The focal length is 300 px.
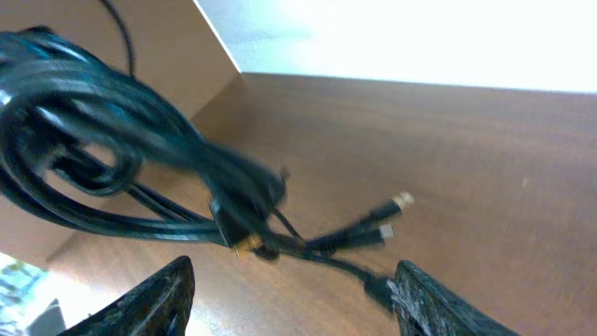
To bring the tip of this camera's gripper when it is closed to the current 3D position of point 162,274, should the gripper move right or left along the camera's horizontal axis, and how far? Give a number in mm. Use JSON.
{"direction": "left", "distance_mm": 35}

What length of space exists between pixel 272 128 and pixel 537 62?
20.96 inches

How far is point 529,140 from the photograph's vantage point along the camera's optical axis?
1.467 feet

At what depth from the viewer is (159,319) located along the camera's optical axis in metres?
0.071

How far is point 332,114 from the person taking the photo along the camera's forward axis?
0.697 m

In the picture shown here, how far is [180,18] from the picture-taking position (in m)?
0.920

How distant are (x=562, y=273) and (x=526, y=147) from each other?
191 mm

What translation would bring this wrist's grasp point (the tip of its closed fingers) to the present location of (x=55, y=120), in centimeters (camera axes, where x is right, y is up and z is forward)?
(-9.5, 5.3, 2.4)

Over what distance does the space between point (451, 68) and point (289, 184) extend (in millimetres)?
381

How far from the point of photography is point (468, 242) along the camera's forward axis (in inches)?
15.38

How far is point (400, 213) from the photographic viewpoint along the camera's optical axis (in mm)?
459

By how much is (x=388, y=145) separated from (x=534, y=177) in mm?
223

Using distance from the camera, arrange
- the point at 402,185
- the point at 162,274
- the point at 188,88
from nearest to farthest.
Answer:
the point at 162,274 < the point at 402,185 < the point at 188,88

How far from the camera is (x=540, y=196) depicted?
1.281 ft

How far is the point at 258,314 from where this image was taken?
1.476 feet

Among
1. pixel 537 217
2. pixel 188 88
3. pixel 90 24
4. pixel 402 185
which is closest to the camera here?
pixel 537 217

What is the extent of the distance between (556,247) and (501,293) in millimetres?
85

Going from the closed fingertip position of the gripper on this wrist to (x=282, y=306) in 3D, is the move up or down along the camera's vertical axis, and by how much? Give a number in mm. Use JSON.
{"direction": "down", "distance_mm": 170}

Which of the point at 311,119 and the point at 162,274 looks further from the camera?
the point at 311,119

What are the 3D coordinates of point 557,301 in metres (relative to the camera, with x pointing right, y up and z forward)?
(0.275, -0.142, 0.316)

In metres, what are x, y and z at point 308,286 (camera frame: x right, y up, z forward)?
(0.018, -0.176, 0.446)

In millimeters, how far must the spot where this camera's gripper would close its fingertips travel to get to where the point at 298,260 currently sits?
404

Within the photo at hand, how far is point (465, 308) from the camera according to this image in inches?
2.53

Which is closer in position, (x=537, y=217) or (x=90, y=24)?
(x=537, y=217)

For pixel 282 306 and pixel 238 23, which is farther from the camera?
pixel 238 23

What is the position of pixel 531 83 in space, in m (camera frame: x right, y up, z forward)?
(0.394, 0.139, 0.503)

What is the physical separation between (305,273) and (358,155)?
0.242 metres
